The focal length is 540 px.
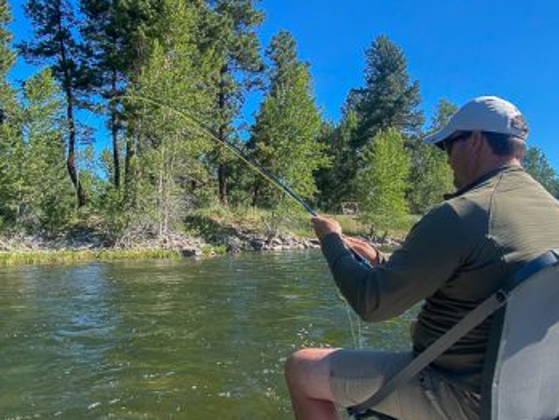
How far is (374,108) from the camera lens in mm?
52740

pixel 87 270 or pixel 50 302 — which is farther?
pixel 87 270

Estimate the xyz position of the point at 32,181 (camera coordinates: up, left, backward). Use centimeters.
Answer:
(132, 1134, -2447)

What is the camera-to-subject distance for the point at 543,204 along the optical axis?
219cm

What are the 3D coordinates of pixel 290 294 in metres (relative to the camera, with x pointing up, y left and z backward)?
(-1.81, -0.24, -11.89)

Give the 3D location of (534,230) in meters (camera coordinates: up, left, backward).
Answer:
(-0.07, -0.95, -2.06)

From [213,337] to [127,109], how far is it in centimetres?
2359

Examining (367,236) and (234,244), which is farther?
(367,236)

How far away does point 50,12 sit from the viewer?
3096cm

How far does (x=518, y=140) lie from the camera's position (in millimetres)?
2322

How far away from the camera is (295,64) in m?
42.1

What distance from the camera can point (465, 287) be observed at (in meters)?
2.04

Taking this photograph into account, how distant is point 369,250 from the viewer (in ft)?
9.93

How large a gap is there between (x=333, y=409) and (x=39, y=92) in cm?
2631

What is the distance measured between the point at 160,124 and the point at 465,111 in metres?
24.9

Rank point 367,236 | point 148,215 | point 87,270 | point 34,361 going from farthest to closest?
point 367,236, point 148,215, point 87,270, point 34,361

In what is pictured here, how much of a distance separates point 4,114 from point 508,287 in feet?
99.9

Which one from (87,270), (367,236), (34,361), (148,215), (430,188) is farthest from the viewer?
(430,188)

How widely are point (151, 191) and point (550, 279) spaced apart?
24821 mm

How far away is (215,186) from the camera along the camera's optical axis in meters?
36.0

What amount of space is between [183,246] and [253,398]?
68.8 ft

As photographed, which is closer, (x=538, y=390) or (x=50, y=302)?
(x=538, y=390)

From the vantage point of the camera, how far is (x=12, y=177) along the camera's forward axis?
2413cm
